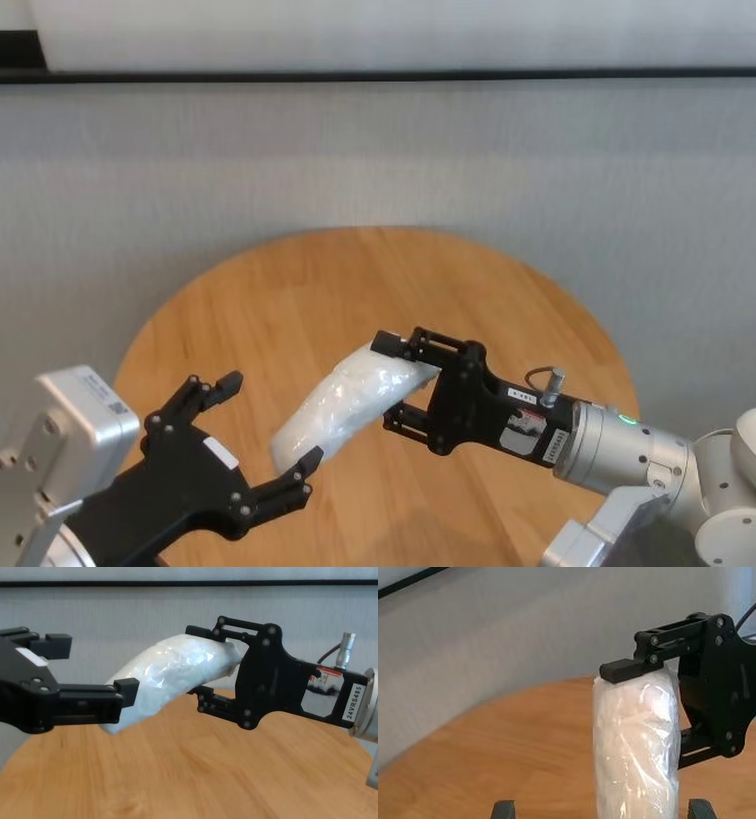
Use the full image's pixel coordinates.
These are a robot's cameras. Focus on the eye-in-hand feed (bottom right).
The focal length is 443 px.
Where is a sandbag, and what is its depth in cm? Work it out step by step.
Position in the image: (638, 784)
Edges: (595, 782), (678, 782)
Apparent span = 678 − 595 = 83 px
True span ≈ 3.8 cm
Depth = focal length × true span / apparent span = 443 × 3.8 / 83 = 20.3 cm
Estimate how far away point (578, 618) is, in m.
0.897
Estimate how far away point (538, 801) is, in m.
0.543
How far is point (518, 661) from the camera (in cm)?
82.4
